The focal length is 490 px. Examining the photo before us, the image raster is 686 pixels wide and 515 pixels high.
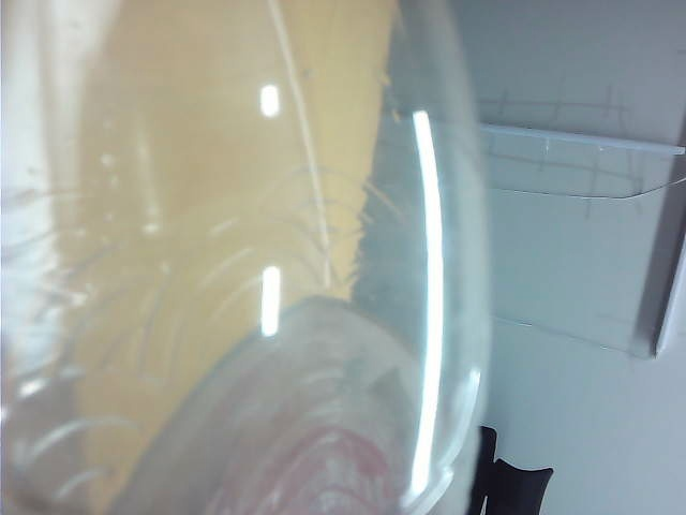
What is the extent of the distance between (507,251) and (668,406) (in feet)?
2.215

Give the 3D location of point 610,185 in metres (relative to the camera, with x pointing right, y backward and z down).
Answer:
(0.814, -1.527, -0.221)

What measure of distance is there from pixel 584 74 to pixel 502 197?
1.464 feet

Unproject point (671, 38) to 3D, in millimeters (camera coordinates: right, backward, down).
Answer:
(958, -1444, -647)

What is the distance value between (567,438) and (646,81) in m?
1.155

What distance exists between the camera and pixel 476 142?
1.648 m

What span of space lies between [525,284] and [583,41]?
784mm

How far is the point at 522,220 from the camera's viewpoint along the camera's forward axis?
63.72 inches

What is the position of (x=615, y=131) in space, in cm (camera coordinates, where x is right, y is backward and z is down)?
(82.3, -151.3, -38.4)

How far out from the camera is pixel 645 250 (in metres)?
1.507

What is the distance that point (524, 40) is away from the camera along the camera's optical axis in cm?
157.8

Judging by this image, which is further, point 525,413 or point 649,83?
point 525,413

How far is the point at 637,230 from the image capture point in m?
1.511

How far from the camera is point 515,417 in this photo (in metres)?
1.675

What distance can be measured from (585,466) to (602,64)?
4.215ft

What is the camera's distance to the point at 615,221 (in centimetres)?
153.0

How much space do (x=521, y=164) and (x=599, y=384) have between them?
75.4 cm

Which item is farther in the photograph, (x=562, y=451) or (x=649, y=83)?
(x=562, y=451)

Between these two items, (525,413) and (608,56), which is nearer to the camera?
(608,56)

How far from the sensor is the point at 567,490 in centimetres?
163.8

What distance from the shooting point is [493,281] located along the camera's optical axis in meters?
1.661
